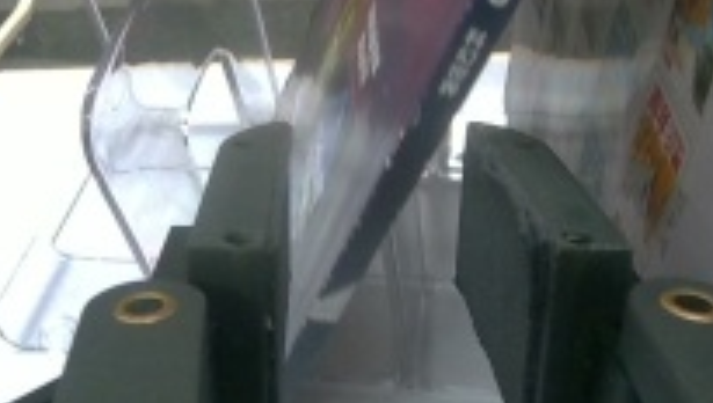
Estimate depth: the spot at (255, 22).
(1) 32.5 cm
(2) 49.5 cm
1
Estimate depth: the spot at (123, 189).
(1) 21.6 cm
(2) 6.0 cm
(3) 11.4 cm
1
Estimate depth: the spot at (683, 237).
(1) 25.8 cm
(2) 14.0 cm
2
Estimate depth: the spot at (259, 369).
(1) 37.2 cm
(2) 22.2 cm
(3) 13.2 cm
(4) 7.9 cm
4
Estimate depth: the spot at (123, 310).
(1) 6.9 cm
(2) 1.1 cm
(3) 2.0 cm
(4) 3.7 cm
1
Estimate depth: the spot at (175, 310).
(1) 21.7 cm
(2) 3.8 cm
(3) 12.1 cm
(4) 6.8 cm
4
